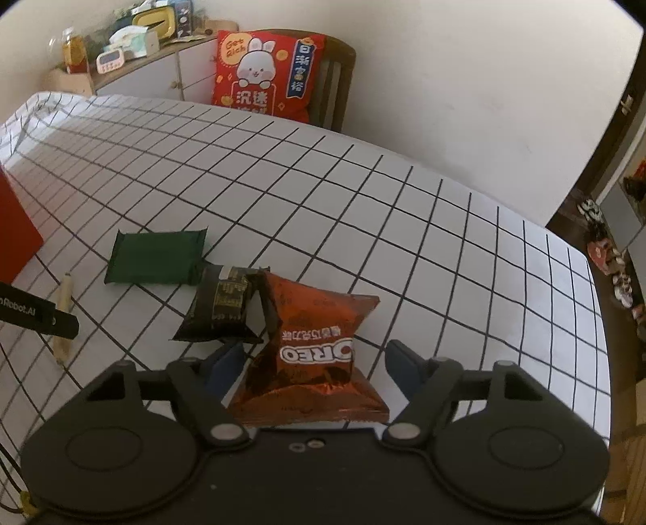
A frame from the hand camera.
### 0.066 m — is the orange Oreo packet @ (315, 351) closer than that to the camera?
no

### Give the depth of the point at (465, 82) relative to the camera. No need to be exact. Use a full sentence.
In this image, the depth of the point at (465, 82) is roughly 0.66 m.

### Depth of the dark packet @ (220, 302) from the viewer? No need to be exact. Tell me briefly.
The dark packet @ (220, 302) is at a depth of 0.17 m.

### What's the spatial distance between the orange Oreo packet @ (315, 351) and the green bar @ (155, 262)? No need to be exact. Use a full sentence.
The Euclidean distance from the orange Oreo packet @ (315, 351) to the green bar @ (155, 262) measures 0.15 m.

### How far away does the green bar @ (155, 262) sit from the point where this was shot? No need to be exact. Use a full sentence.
Seen from the camera, the green bar @ (155, 262) lies at a depth of 0.21 m.

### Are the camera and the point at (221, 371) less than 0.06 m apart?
no

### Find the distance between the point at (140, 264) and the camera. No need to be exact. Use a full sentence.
In this image, the depth of the point at (140, 264) is roughly 0.21 m.

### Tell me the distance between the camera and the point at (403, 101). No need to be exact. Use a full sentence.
Seen from the camera, the point at (403, 101) lies at a depth of 0.80 m.

